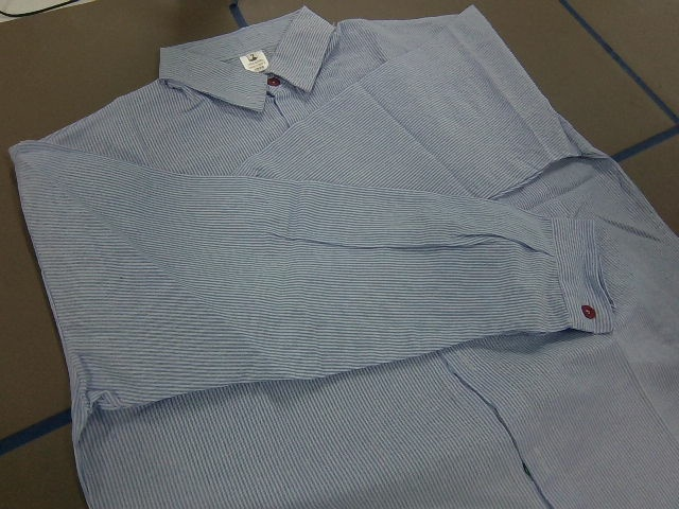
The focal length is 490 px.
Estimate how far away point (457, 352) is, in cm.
40.0
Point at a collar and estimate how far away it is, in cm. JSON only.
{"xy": [208, 66], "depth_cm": 49.6}
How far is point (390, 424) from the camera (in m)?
0.366
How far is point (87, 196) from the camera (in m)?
0.418
